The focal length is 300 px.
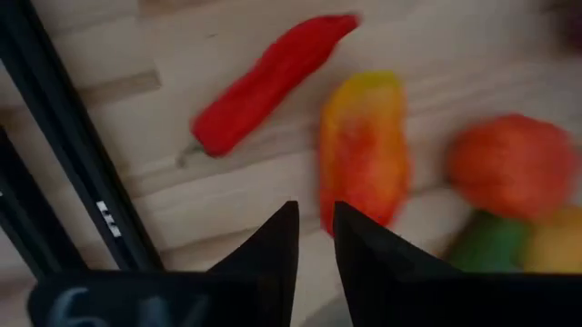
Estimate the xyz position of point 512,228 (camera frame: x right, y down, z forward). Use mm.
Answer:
(179, 51, 238)

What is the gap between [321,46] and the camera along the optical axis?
7.05 inches

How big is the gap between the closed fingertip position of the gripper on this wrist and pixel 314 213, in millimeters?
136

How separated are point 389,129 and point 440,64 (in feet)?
0.294

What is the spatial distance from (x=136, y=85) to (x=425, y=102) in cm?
21.2

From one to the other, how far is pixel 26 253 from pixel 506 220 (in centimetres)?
36.3

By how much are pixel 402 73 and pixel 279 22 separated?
0.098 meters

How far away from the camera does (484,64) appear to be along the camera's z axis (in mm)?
226

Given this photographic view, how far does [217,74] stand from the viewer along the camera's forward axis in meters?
0.204

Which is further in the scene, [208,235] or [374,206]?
[208,235]

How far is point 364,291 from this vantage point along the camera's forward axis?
2.94 inches

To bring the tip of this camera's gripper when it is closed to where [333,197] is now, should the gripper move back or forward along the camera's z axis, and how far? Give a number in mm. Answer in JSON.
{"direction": "forward", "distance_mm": 78}

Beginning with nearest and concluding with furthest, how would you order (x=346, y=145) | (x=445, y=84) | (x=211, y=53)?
(x=346, y=145) < (x=211, y=53) < (x=445, y=84)

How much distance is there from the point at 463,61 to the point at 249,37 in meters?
0.162

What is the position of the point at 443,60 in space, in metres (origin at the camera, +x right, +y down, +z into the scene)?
(0.114, -0.080, 0.221)

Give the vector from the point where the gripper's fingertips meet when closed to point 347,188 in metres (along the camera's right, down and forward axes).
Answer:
(0.024, -0.005, 0.072)

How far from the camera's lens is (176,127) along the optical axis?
0.211 meters

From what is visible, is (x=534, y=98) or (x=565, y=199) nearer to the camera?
(x=565, y=199)

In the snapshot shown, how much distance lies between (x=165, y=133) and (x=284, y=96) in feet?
0.300

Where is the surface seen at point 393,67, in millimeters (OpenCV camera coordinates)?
(75, -73, 218)

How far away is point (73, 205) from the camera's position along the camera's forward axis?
0.216 m

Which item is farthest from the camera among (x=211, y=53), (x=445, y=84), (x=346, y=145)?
(x=445, y=84)

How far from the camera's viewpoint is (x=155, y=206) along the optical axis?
0.740ft

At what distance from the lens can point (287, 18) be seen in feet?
0.656

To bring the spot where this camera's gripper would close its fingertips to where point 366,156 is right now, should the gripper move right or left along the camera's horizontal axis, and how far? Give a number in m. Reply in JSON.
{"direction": "right", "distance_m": 0.034}

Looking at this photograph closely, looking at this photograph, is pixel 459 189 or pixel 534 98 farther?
pixel 534 98

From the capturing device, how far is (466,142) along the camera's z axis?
0.205 metres
